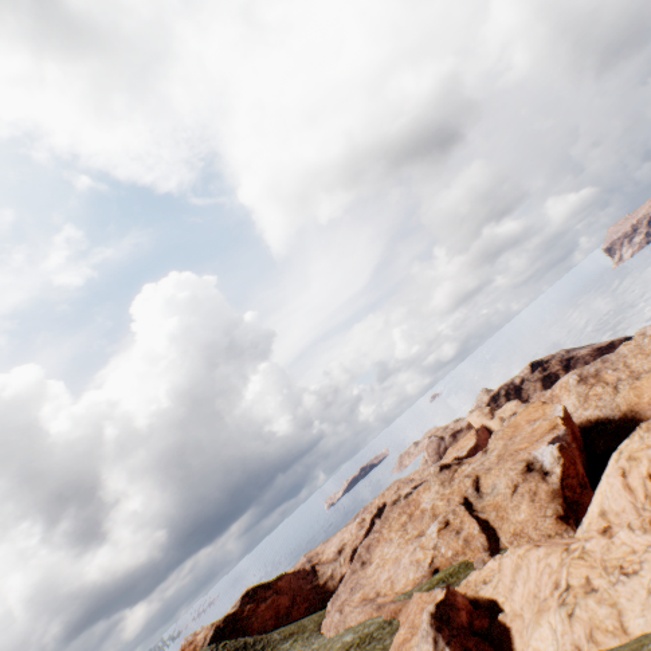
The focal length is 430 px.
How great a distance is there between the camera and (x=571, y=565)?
74.2 ft

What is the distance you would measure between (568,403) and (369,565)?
41.5 m

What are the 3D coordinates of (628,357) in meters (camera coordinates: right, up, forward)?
(45.98, -4.79, 65.91)

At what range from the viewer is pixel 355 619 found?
137 feet

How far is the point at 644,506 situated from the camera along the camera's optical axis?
2445 centimetres

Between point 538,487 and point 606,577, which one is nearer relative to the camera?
point 606,577

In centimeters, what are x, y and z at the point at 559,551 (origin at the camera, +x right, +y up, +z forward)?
(1285, -1237, 2434)

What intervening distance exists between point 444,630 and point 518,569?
250 inches

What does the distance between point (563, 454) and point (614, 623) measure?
23786 millimetres

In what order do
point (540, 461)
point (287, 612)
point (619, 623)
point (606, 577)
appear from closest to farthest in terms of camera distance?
point (619, 623) < point (606, 577) < point (540, 461) < point (287, 612)

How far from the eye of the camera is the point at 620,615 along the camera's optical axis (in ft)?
61.3

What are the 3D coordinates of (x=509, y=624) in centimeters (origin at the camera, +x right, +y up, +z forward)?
(1007, -1636, 2439)

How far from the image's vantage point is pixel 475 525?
140 ft

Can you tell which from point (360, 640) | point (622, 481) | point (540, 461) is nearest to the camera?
point (622, 481)

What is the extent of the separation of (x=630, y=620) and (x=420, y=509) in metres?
48.3

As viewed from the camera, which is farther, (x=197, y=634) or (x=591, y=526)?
(x=197, y=634)

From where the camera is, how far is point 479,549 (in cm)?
3927

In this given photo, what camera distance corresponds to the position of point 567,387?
7360 centimetres

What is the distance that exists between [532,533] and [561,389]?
43872 mm

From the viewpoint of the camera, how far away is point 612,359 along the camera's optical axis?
229 ft

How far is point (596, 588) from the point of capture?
66.9ft

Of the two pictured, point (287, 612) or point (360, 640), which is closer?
point (360, 640)

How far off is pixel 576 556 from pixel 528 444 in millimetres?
31848
